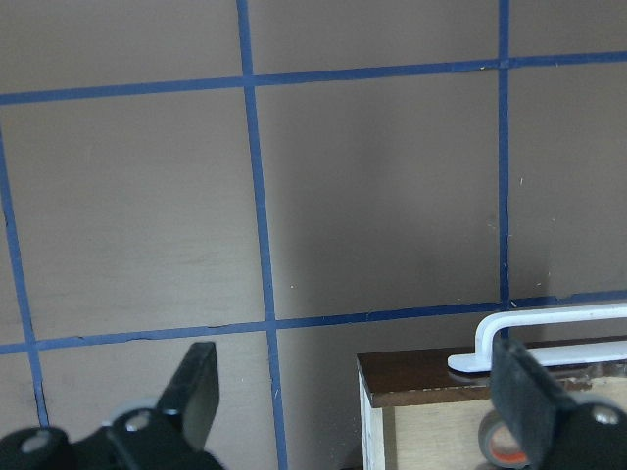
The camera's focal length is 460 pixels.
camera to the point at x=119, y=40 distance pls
~420 mm.

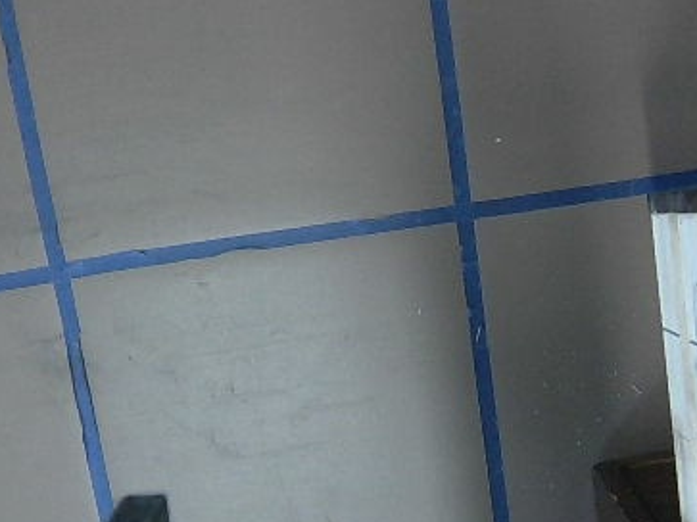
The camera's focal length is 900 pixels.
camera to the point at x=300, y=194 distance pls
~520 mm.

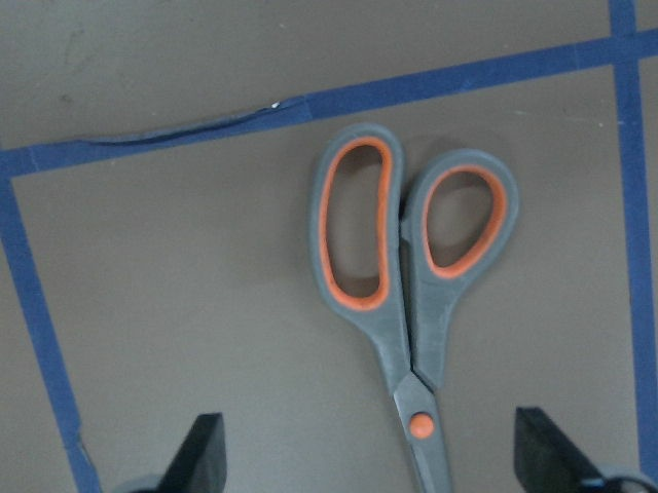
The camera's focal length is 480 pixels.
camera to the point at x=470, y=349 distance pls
~196 mm.

